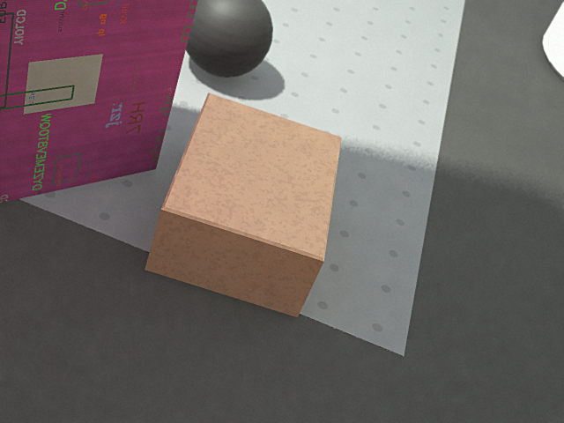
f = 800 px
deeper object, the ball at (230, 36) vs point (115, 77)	the ball at (230, 36)
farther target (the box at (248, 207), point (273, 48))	point (273, 48)
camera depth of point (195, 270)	10 in
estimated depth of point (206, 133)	11 in
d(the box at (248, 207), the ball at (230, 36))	4 in
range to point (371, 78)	16 in
